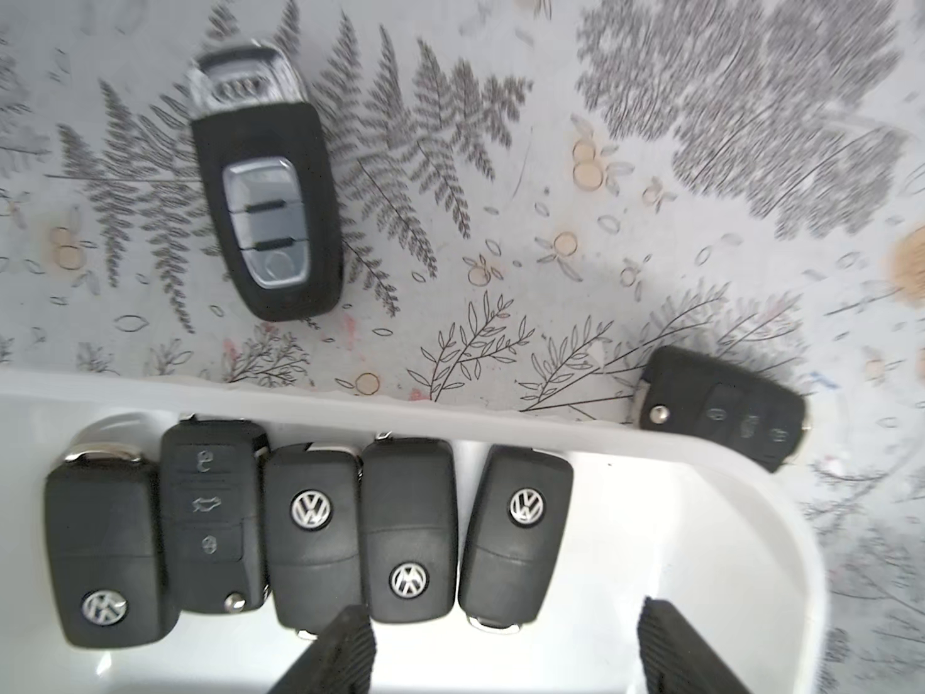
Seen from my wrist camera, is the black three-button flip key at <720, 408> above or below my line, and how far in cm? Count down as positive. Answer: -1.1
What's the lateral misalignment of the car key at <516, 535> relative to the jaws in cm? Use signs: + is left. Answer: -0.6
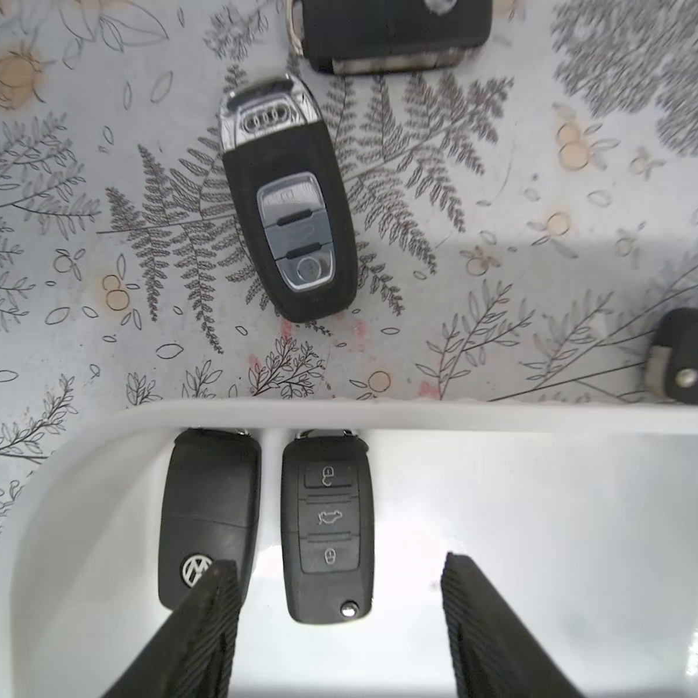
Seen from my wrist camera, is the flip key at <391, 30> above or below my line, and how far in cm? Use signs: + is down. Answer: -11.8
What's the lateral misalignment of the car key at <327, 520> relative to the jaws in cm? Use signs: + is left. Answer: 0.3
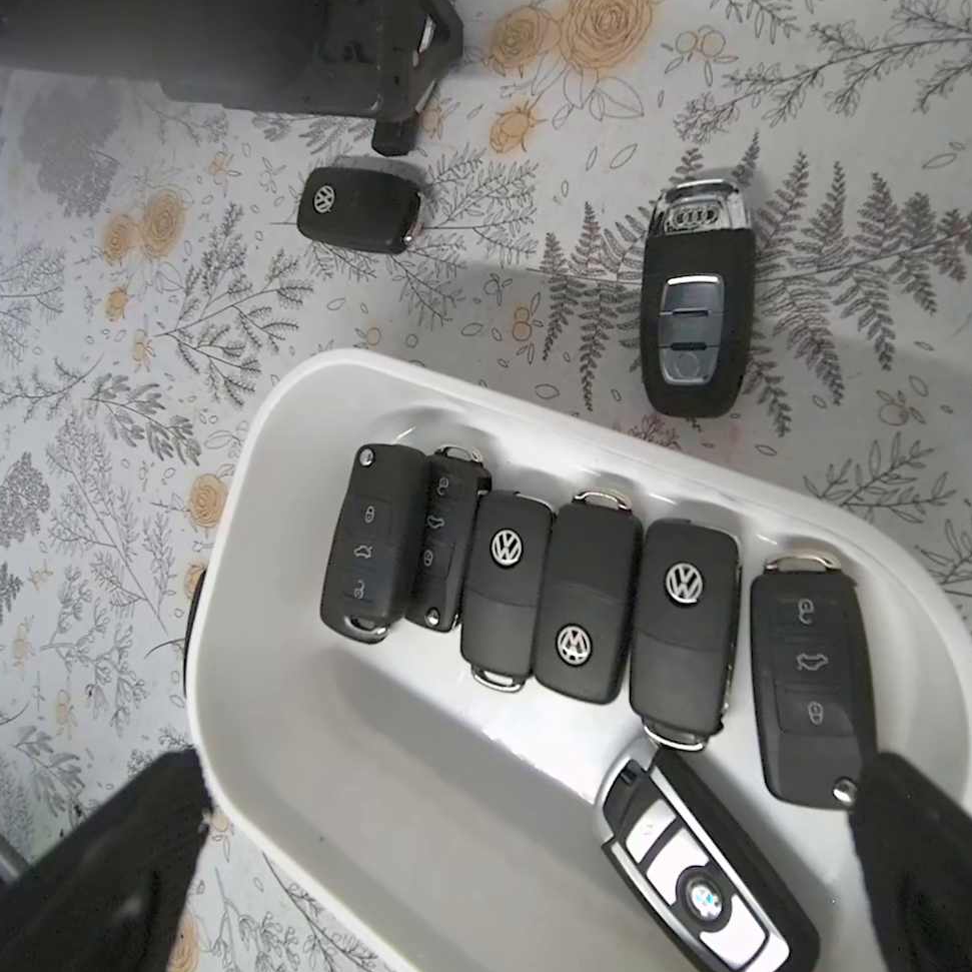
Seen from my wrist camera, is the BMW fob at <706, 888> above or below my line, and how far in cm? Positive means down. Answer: 12.9
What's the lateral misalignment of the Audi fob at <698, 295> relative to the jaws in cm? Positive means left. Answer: -5.8
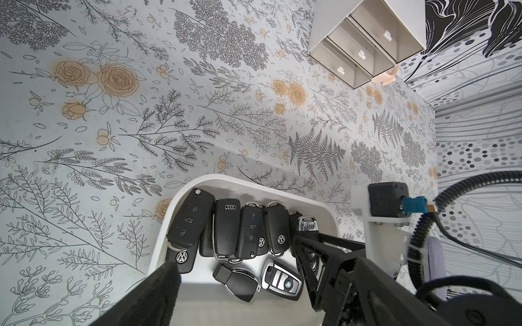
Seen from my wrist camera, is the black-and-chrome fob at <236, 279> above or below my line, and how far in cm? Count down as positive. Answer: 15.6
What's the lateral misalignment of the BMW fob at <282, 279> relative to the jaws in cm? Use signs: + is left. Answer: -2.9
